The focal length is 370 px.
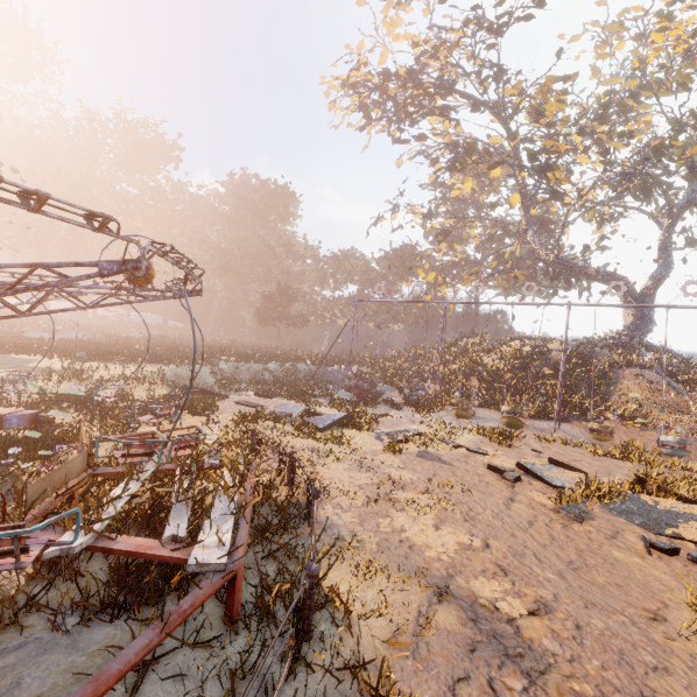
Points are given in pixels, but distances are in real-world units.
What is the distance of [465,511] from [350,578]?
3314 mm

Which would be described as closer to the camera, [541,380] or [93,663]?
[93,663]

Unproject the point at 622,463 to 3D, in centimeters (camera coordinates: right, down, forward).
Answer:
(973, 408, 1337)

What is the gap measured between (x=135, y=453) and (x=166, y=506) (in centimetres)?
225

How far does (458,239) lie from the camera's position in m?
49.0

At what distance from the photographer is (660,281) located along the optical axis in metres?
27.6

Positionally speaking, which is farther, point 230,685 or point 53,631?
point 53,631

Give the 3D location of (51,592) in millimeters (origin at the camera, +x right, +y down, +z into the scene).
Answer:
(-3371, 2773, 4217)

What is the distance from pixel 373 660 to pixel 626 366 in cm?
2689

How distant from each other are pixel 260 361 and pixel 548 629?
2773 centimetres

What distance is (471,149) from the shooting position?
2726 centimetres

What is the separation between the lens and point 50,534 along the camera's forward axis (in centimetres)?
417

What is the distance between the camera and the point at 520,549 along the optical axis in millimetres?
6234

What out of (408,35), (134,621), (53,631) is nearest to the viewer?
(53,631)

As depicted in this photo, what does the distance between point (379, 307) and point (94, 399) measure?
170ft

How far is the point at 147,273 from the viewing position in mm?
5801

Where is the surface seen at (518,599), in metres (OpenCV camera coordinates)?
(2.18, 3.24, 4.85)

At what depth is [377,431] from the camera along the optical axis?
47.9ft

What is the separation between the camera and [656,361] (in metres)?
24.0

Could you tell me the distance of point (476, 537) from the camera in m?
6.36

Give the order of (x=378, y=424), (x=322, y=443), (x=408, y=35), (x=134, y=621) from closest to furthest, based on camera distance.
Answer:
(x=134, y=621) < (x=322, y=443) < (x=378, y=424) < (x=408, y=35)

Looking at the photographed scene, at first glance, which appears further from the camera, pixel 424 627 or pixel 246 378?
pixel 246 378

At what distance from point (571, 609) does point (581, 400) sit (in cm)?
2018
